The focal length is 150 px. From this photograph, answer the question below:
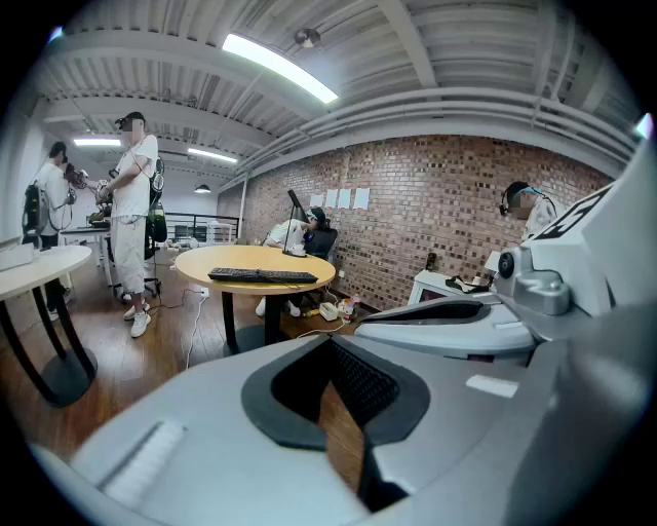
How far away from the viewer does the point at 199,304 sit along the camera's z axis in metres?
1.495

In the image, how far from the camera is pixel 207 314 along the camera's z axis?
138.3 centimetres

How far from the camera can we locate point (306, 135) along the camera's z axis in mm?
2207

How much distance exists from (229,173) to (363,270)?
5935mm

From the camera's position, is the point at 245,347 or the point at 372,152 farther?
the point at 372,152

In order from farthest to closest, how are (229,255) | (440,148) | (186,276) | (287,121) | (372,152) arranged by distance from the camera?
(287,121) > (372,152) > (440,148) > (229,255) > (186,276)

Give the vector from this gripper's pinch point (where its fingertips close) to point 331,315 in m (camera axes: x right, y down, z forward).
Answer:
(0.030, 0.569, 1.590)

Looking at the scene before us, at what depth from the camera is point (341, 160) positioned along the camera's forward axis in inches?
88.76

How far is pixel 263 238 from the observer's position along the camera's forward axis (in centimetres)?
401.7

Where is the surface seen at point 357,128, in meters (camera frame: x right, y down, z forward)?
(0.477, -2.105, 2.005)

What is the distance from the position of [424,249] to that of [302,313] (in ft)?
5.271

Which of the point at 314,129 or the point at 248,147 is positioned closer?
the point at 314,129

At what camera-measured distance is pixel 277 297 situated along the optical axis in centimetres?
80.8

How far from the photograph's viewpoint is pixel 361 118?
164.1 cm

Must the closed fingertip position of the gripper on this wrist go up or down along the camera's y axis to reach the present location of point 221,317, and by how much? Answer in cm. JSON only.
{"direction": "down", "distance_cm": 54.8}

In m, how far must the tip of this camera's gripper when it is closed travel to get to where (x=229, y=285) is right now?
0.541

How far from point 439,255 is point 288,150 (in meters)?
3.693

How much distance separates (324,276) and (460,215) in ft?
5.298

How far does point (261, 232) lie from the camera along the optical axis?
13.420 ft

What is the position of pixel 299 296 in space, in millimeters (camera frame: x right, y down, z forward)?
(-327, 406, 1736)

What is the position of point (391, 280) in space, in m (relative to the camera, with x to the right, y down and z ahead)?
(0.805, 0.251, 1.864)

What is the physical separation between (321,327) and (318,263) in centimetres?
84.3

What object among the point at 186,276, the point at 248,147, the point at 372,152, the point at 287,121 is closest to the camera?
the point at 186,276

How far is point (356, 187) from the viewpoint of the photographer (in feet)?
6.914

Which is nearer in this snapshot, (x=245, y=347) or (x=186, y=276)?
(x=186, y=276)

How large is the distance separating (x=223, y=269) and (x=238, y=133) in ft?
11.543

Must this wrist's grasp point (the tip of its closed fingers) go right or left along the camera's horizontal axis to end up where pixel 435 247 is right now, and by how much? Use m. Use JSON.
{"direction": "right", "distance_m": 1.190}
